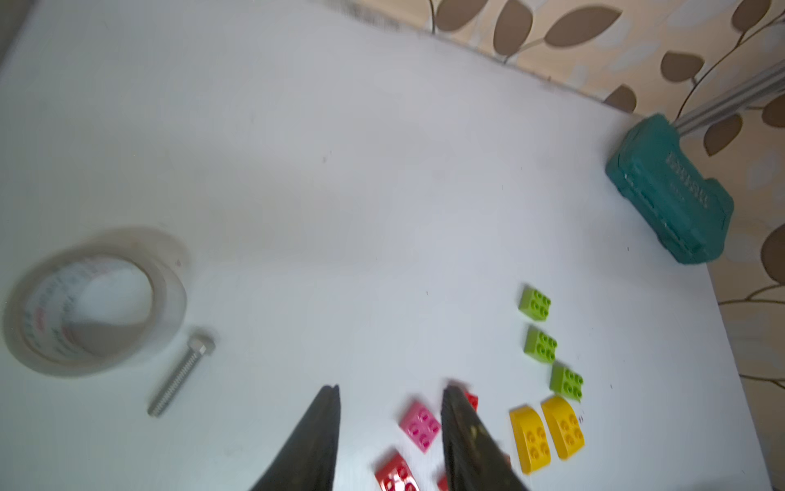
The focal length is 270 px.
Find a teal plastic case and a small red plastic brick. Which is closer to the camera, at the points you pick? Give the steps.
Teal plastic case: pixel (685, 203), depth ≈ 49.6 cm
Small red plastic brick: pixel (421, 425), depth ≈ 28.9 cm
Compare the depths: 28.9 < 49.6
Closer to the camera: small red plastic brick
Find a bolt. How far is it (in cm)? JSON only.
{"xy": [200, 343], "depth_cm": 24.4}
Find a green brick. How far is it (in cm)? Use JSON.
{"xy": [541, 345], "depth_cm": 36.2}
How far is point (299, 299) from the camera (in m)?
0.30
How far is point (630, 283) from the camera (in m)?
0.48
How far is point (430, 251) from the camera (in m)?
0.37
